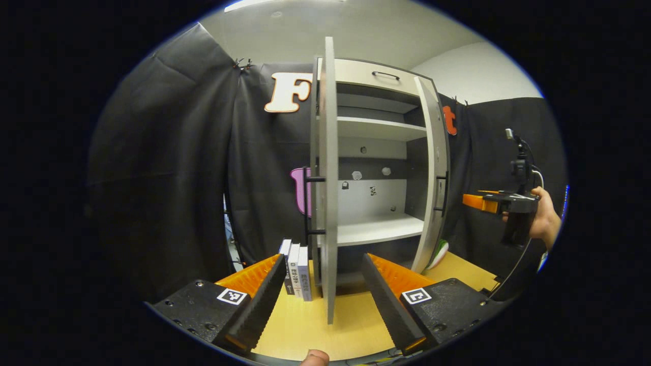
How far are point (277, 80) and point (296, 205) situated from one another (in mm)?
807

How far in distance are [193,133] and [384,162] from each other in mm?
885

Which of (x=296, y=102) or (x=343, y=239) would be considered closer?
(x=343, y=239)

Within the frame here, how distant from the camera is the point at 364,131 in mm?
643

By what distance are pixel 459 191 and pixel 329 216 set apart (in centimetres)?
135.3

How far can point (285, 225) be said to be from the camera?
2.798 feet

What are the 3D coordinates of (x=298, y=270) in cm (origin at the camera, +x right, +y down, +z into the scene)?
(-9.4, 35.2, 51.2)

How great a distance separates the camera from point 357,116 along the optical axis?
74.5cm

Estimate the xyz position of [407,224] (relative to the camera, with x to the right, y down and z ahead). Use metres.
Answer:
(0.369, 0.200, 0.643)

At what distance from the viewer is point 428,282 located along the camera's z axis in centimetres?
7.7

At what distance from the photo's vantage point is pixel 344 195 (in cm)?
79.1

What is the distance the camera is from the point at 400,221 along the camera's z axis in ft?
2.245

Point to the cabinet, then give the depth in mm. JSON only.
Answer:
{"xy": [379, 152], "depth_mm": 786}

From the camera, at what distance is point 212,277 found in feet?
1.544

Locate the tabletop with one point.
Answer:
(305, 325)

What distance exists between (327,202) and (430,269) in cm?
93.3

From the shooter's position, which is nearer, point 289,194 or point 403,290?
point 403,290

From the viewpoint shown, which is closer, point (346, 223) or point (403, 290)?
point (403, 290)

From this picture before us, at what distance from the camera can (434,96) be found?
471 millimetres
